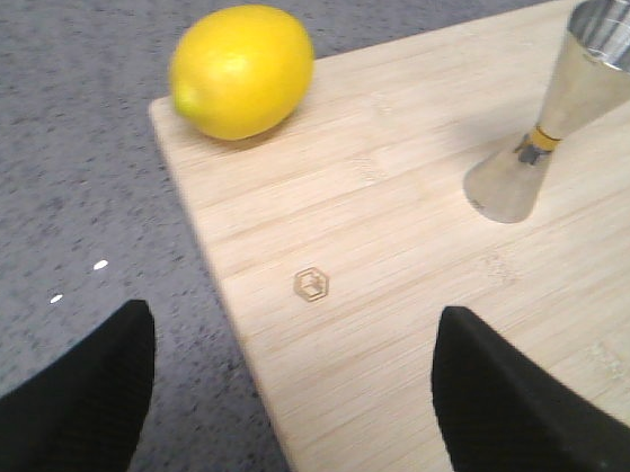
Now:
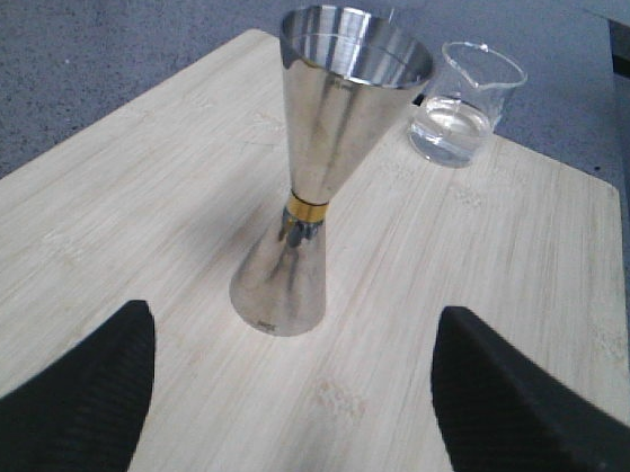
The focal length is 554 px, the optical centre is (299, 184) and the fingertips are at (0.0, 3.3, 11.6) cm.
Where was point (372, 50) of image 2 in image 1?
out of view
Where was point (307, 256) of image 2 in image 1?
[527, 171]
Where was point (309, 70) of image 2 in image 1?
[575, 45]
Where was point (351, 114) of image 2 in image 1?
[591, 83]
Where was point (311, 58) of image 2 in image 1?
[591, 34]
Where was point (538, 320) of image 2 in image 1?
out of view
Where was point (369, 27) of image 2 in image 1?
out of view
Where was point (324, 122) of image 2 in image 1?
[568, 81]
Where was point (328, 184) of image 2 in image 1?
[563, 126]
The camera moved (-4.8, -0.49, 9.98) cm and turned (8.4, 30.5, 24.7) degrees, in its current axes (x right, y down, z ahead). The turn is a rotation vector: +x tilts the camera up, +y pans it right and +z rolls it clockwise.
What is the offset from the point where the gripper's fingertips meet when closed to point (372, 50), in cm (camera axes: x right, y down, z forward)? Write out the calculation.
Same point in image 1: out of view, so can't triangulate
Estimated depth ≈ 18.0 cm
Right of the camera = (x - centre x) × depth / focal length = (372 - 299) × 18.0 / 554 = 2.4 cm
Down from the camera = (y - centre y) × depth / focal length = (50 - 184) × 18.0 / 554 = -4.4 cm
Offset = (right, down, depth) - fingertips = (2.4, -4.4, 18.0) - (0.0, 3.3, 11.6) = (2.4, -7.7, 6.4) cm
Is that point where the fingertips would close? no
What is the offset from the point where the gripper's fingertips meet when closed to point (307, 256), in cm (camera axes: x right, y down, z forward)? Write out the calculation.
Same point in image 1: (527, 171)
Lens distortion: small
Without the rotation = (527, 171) rotated by (-8.4, -30.5, -24.7) degrees = (221, 223)
Disparity in x = 221 - 307 = -86 px
Pixels from centre = 221 - 299 = -78 px
Depth = (focal length × move right - pixels from centre × move ahead) / disparity = (554 × (-4.8) - (-78) × 9.98) / (-86) = (-2659.2 - (-778.44)) / (-86) = -1880.76 / (-86) = 21.9 cm
Right of the camera = (x - centre x) × depth / focal length = (307 - 299) × 21.9 / 554 = 0.3 cm
Down from the camera = (y - centre y) × depth / focal length = (256 - 184) × 21.9 / 554 = 2.8 cm
Offset = (right, down, depth) - fingertips = (0.3, 2.8, 21.9) - (0.0, 3.3, 11.6) = (0.3, -0.5, 10.3) cm
Is that point where the fingertips would close? no
